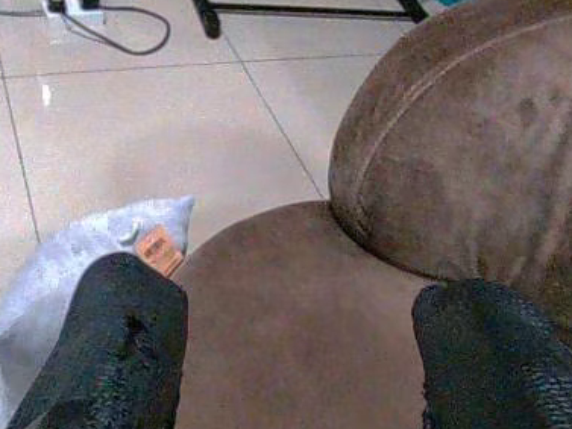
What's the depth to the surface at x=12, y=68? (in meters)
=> Close to 1.309 m.
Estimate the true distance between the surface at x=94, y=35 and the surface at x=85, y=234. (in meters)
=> The distance is about 0.963 m.
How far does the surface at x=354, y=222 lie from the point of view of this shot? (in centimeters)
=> Around 65.3 cm.
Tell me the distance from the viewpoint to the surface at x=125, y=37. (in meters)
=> 1.467 m or so.
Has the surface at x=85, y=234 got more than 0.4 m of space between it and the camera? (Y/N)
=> Y
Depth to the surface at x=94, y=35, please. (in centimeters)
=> Roughly 144.6 cm from the viewpoint.
